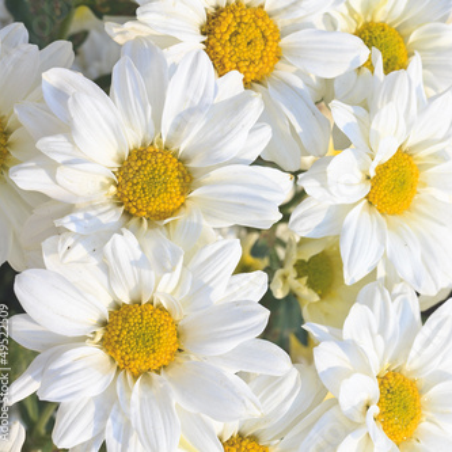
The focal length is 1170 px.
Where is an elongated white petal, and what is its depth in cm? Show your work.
Pixel: (212, 391)
Edge pixels: (164, 371), (259, 411)
Span in pixels = √((259 − 164)² + (411 − 371)²) = 103 px
Physical span ≈ 2.2 cm
Distance from the camera = focal length × physical span / span in pixels = 1170 × 2.2 / 103 = 25.0 cm
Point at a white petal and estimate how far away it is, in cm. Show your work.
Pixel: (243, 196)
Edge pixels: (194, 201), (289, 189)
Span in pixels = √((289 − 194)² + (201 − 189)²) = 96 px
Physical span ≈ 2.0 cm
Distance from the camera = focal length × physical span / span in pixels = 1170 × 2.0 / 96 = 24.4 cm
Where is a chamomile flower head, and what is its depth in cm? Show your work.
Pixel: (152, 148)
Edge pixels: (25, 124), (291, 178)
Span in pixels = √((291 − 25)² + (178 − 124)²) = 271 px
Physical span ≈ 5.7 cm
Distance from the camera = focal length × physical span / span in pixels = 1170 × 5.7 / 271 = 24.6 cm
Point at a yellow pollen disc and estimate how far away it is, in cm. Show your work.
Pixel: (140, 338)
Edge pixels: (105, 331), (178, 346)
Span in pixels = √((178 − 105)² + (346 − 331)²) = 75 px
Physical span ≈ 1.6 cm
Distance from the camera = focal length × physical span / span in pixels = 1170 × 1.6 / 75 = 25.0 cm
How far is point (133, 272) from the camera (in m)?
0.24
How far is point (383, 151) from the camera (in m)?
0.26
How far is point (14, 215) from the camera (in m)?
0.25
